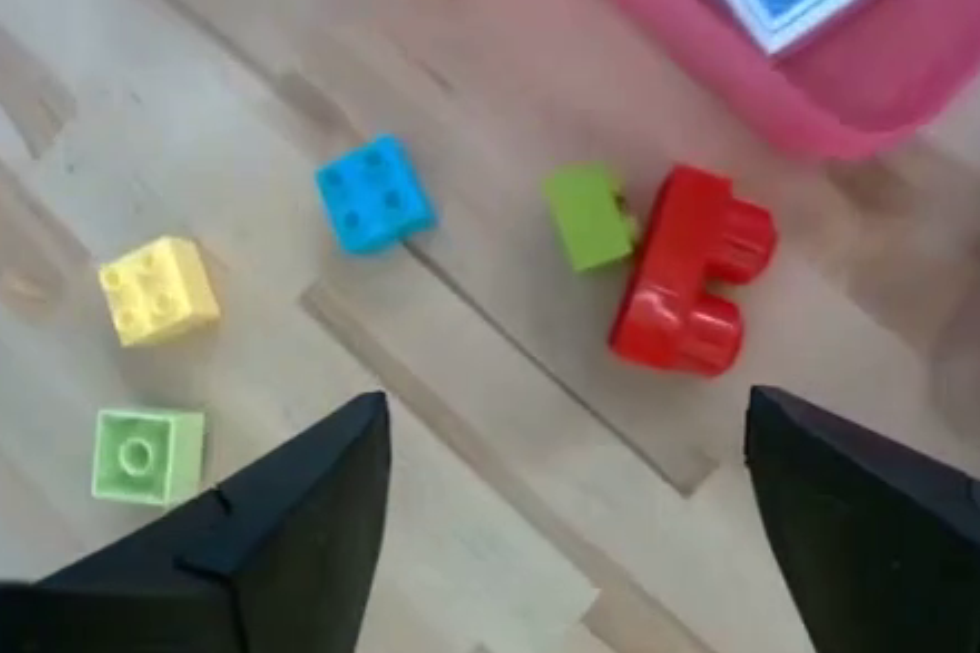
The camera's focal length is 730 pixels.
**The blue block at (373, 192) from the yellow block at (159, 293), distance, in millimetres? Leave out the unit.**
89

**Width across the green block at (148, 457), please. Use millimetres. Leave out the unit.**
39

**Quick one: depth of the red block at (691, 266), in millimetres? Leave out the unit.**
222

**Any idea how far the red block at (691, 266) is from the green block at (148, 457), in millimetres? Leave out the unit.**
204

**distance from camera to the yellow block at (159, 293), in millimetres? Leave out the unit.**
266

